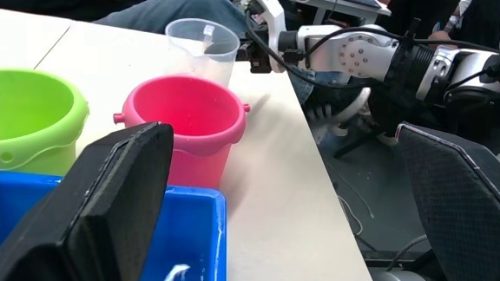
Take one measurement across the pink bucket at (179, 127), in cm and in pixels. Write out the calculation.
Actual size ~ 9.3 cm
Edges: (125, 102), (229, 150)
Apparent size = sqrt((229 - 125)**2 + (150 - 102)**2) = 115 px
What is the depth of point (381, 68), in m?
0.376
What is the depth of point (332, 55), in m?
0.395
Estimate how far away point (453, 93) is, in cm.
34.4
